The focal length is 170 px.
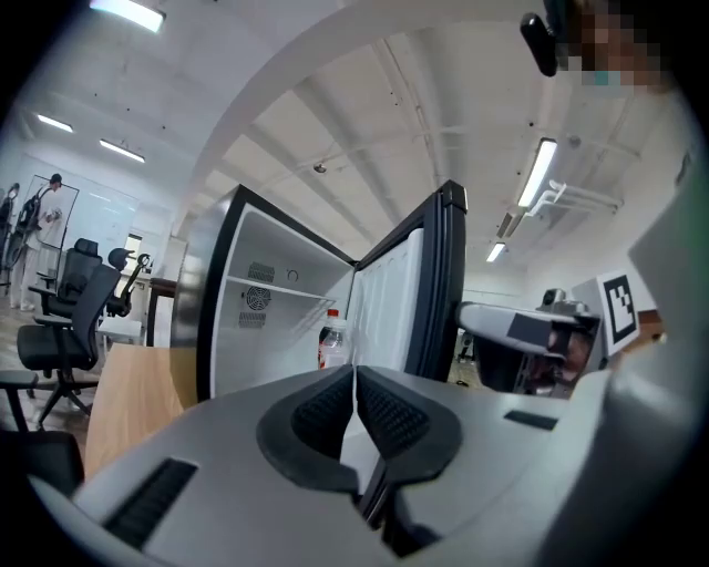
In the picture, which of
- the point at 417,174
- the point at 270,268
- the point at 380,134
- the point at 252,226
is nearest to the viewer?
the point at 252,226

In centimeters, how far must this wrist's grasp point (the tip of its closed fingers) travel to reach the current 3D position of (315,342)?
51.1

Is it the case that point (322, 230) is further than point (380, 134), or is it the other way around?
point (322, 230)

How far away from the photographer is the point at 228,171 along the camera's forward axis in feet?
10.480

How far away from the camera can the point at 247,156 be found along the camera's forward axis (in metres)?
2.889

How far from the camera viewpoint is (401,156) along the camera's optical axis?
8.208 ft

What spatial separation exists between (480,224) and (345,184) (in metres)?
3.501

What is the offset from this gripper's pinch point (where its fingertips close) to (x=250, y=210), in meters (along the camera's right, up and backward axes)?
(-0.176, 0.173, -0.126)

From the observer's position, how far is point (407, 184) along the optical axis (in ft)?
10.557

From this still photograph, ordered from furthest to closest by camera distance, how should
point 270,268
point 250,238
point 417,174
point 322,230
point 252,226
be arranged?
point 322,230 > point 417,174 > point 270,268 > point 250,238 > point 252,226

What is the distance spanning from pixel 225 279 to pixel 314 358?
0.452 metres

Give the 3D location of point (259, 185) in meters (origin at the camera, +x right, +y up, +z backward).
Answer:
(-2.636, 2.752, -3.925)

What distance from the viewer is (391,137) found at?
2.148 m

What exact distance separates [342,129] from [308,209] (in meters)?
3.184

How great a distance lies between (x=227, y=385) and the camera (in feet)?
1.258

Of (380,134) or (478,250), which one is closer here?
(380,134)

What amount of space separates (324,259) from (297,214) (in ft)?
18.370

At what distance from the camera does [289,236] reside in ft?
1.117

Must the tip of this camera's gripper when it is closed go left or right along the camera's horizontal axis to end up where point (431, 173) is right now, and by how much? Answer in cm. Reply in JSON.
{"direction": "right", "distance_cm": 131.1}

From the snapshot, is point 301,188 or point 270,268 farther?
point 301,188

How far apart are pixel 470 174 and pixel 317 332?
336.2 cm

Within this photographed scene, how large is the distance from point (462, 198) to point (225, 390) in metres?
0.690

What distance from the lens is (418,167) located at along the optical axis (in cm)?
263.7

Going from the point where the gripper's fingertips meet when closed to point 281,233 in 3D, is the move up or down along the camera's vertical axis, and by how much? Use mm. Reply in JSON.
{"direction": "up", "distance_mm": 159}

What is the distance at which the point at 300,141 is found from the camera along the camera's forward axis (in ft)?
8.452

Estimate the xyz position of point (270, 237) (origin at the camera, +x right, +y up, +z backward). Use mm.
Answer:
(-191, 107, -355)

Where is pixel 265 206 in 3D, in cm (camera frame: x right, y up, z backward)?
(-15.4, 13.4, -25.5)
